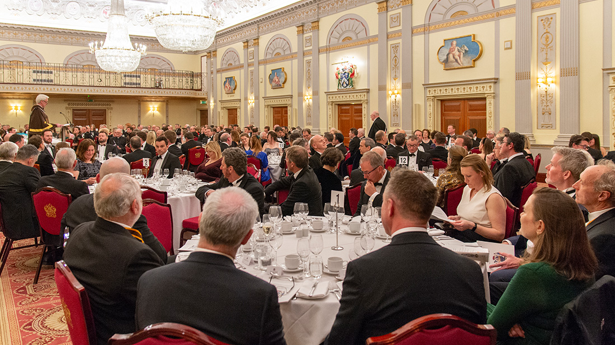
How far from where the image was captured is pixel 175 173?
6.65 m

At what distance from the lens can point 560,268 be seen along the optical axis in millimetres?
1911

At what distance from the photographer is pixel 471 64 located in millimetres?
11958

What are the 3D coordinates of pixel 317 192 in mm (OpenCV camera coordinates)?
(98, 199, 4647)

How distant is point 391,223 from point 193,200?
160 inches

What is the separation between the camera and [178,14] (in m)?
9.90

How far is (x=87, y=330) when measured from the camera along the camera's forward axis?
6.71 ft

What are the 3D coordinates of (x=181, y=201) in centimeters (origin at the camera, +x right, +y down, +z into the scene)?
(-149, 35, 548)

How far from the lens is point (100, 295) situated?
7.14 ft

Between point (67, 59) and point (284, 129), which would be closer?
point (284, 129)

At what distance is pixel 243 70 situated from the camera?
20.3 m

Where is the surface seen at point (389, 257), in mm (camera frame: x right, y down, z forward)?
(315, 326, 1784)

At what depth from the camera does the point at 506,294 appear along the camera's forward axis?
191 centimetres

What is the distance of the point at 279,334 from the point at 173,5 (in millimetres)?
9586

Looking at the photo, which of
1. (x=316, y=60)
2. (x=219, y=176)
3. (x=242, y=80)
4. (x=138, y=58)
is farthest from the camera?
(x=242, y=80)

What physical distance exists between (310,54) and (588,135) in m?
10.9

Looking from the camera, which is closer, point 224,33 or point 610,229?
point 610,229

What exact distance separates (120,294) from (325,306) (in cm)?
96

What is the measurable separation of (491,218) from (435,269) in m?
2.14

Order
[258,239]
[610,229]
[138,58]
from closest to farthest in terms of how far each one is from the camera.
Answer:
[610,229] < [258,239] < [138,58]

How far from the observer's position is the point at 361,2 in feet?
47.7

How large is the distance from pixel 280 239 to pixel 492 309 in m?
1.42

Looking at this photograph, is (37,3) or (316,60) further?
(37,3)
